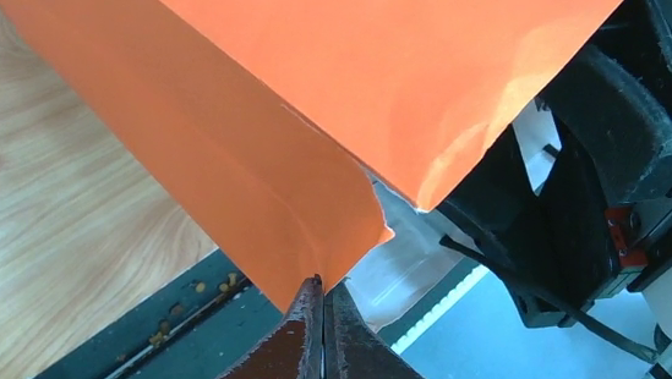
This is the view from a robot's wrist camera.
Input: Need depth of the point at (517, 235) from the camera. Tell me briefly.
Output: 201 mm, roughly.
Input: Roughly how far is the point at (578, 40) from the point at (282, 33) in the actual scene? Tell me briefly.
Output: 61 mm
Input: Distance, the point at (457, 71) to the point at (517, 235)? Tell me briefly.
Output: About 110 mm.
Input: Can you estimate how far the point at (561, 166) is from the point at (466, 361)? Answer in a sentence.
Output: My estimate is 334 mm.
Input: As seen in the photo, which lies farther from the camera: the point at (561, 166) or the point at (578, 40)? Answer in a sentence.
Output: The point at (561, 166) lies farther out.
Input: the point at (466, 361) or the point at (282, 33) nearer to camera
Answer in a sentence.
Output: The point at (282, 33) is the nearer one.
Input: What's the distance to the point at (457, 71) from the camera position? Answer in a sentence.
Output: It's 109 mm away.
